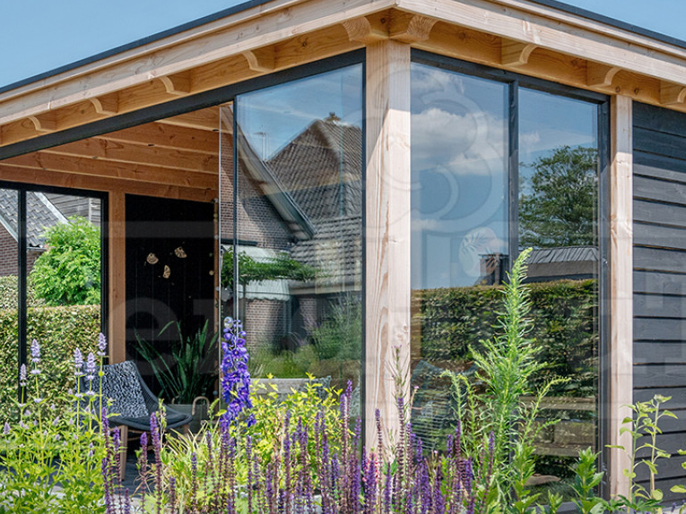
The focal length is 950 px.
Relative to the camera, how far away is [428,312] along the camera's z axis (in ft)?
14.2

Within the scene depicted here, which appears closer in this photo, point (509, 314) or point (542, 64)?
point (509, 314)

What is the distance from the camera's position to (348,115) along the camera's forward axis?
4.37 metres

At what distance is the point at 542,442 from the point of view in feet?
16.0

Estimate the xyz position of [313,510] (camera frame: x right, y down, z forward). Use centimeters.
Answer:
(-9, 77, 287)

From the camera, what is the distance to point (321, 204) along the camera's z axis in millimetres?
4493

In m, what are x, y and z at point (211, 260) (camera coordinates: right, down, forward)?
(-1.28, 0.03, 9.21)

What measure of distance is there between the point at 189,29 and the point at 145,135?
272 cm

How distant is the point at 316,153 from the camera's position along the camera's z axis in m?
4.52

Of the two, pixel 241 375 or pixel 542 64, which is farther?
pixel 542 64

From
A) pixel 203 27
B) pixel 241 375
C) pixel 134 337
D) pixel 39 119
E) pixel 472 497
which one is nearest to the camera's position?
pixel 472 497

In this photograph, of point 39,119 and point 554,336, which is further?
point 39,119

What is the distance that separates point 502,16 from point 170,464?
2.52 meters

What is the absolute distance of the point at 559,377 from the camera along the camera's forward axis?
494 centimetres

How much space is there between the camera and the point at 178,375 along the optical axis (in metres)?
8.73

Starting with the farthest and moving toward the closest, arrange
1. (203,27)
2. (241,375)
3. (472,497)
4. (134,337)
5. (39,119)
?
(134,337)
(39,119)
(203,27)
(241,375)
(472,497)

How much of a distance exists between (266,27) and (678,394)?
10.5ft

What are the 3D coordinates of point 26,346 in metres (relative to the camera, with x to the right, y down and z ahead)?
(-2.73, 0.78, 8.17)

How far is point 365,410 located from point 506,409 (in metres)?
0.77

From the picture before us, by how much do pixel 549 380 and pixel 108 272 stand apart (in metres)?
5.03

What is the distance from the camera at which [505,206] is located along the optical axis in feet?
15.3

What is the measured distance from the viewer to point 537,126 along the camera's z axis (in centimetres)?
491

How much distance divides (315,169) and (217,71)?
3.17 ft
